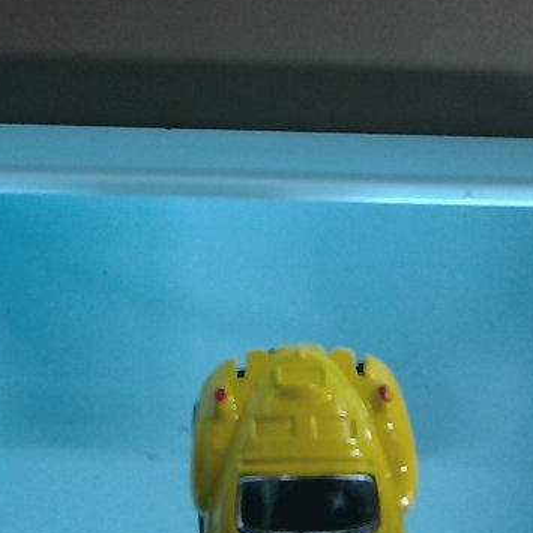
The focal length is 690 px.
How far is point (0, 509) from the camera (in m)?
0.278
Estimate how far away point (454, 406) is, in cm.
26.8
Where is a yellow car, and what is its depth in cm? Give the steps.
Position in the image: (305, 461)
Endpoints: (192, 461), (415, 461)
Span in the image = 415 - 192 = 223 px
Real span: about 4.5 cm
Depth = focal length * real span / span in the image = 690 * 4.5 / 223 = 13.9 cm
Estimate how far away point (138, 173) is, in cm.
13.9
